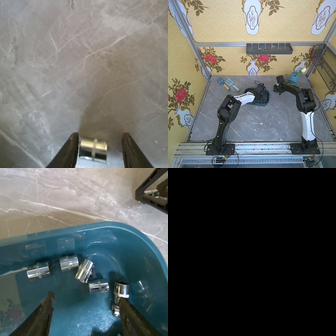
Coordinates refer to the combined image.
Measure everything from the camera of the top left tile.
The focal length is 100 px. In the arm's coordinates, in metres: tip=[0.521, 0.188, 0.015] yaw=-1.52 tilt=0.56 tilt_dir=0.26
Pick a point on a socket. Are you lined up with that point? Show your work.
Socket: pixel (93, 148)
Going straight down, the gripper lands at: (98, 135)
Error right in the image ≈ -0.003 m
Error up in the image ≈ -0.007 m
Image right, in the arm's axes = (cos(yaw), sin(yaw)) = (cos(-1.52), sin(-1.52)) = (0.051, -0.999)
Image up, in the arm's axes = (-sin(yaw), cos(yaw)) = (0.999, 0.051)
Move = error right × image right + error up × image up = -0.003 × (0.051, -0.999) + (-0.007) × (0.999, 0.051) = (-0.007, 0.003) m
New position = tip + move = (0.521, 0.188) + (-0.007, 0.003) = (0.514, 0.191) m
Distance to move = √((-0.007)² + 0.003²) = 0.008 m
Lined up (within 0.02 m)? 0.008 < 0.02, so yes
